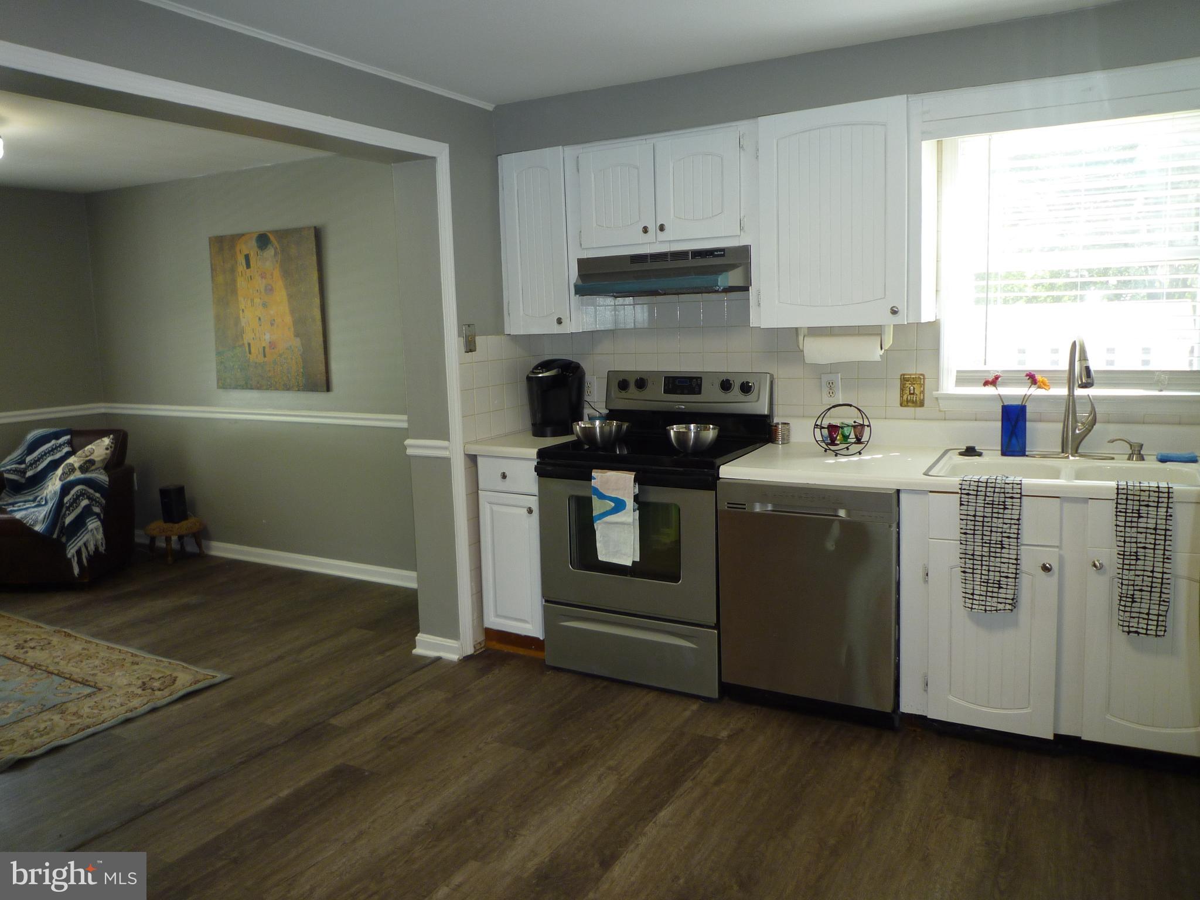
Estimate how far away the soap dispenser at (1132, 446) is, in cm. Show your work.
Endpoints: (1107, 441), (1142, 451)
Real span ≈ 12.6 cm
Span in pixels = √((1142 - 1107)² + (451 - 441)²) = 36 px
Focal length ≈ 870 px
Distance = focal length × real span / span in pixels = 870 × 12.6 / 36 = 304.5 cm
